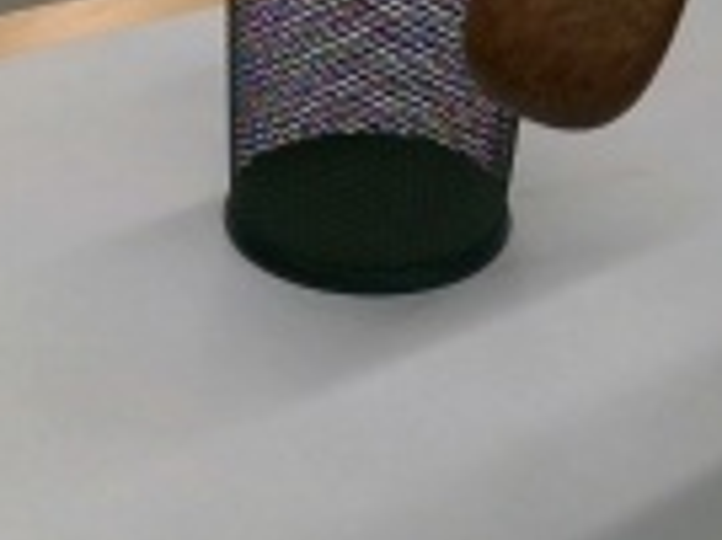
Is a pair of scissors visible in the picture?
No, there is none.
How far is the surface at <307, 200> from me, looking through this camera?
0.304 metres
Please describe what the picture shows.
The picture shows the lower part of a dark, round mesh container on a pale surface, with a brown rounded object partly in view at the upper right.
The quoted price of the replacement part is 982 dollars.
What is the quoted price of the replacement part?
982 dollars
Which would the camera see as farther away: the surface at <505, 227> or the surface at <537, 483>?
The surface at <505, 227>
Which one's nearer, the surface at <66, 526> or the cup seen at <371, 88>?
The surface at <66, 526>
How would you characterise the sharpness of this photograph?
The photograph is rather soft and blurry, with little fine detail.
Not the pixel distance, the real one: how far is the surface at <8, 232> from the cup seen at <371, 88>?
0.119 metres
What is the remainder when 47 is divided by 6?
The remainder is 5.
